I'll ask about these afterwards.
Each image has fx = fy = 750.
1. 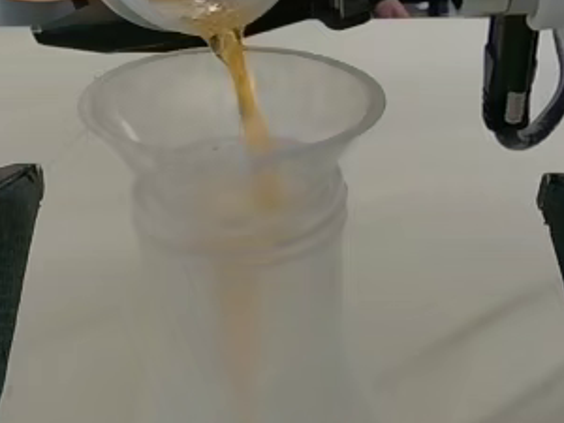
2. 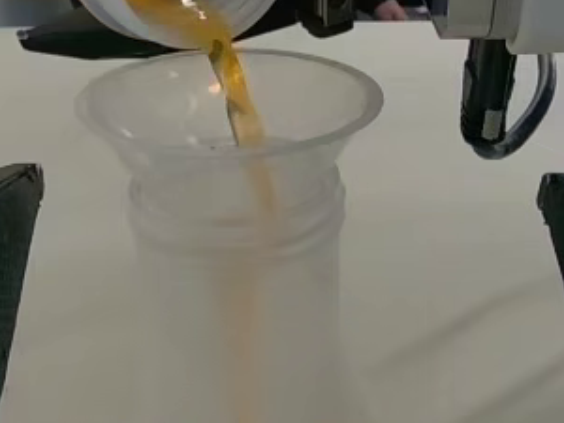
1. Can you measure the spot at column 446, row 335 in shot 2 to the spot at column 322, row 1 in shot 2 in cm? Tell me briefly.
About 17.3 cm.
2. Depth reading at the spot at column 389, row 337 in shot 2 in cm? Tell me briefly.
Around 29.6 cm.
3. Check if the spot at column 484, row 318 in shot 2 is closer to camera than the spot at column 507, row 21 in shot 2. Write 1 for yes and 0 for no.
0
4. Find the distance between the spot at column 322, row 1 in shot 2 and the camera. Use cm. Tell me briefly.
17.1 cm from the camera.
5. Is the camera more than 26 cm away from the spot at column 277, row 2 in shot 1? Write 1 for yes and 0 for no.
0
